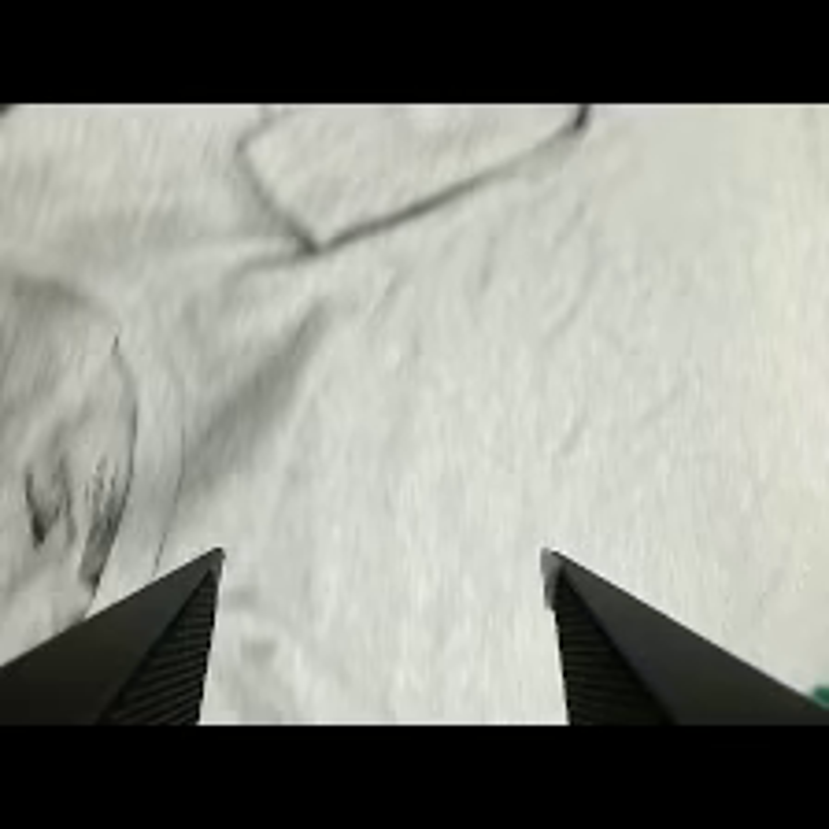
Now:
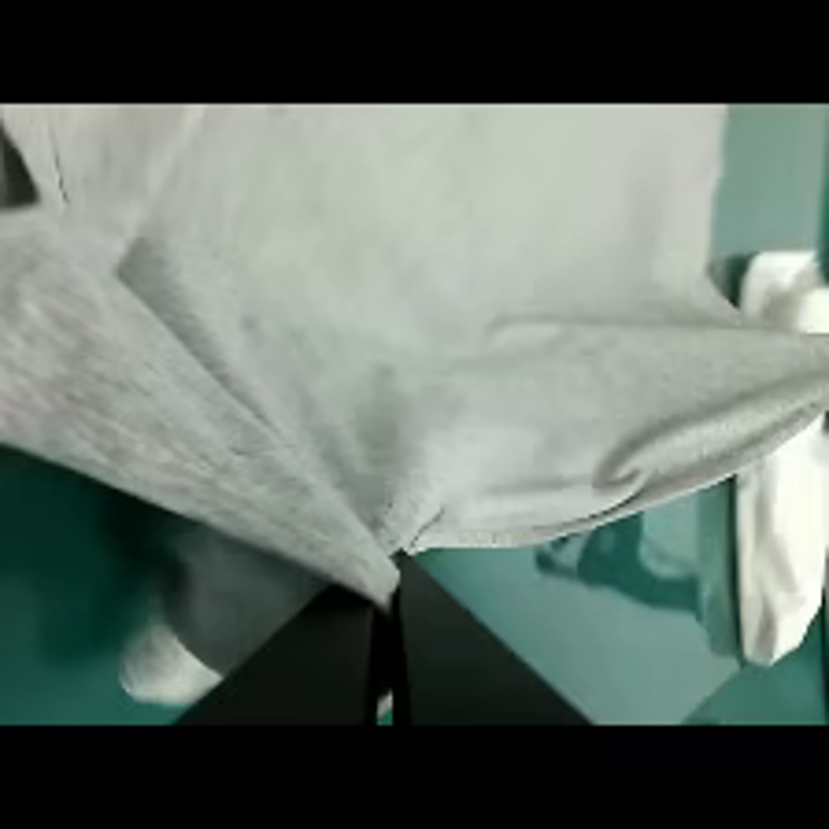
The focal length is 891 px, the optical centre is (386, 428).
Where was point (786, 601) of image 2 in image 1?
out of view
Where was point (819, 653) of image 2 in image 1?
out of view
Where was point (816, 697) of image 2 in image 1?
out of view
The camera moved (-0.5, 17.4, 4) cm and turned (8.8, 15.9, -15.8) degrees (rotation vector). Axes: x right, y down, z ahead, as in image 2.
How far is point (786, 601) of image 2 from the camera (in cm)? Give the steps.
In image 1: out of view, so can't triangulate
Depth by eye ≈ 81.0 cm
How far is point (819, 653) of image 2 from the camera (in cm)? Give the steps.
In image 1: out of view, so can't triangulate
Depth by eye ≈ 95.2 cm
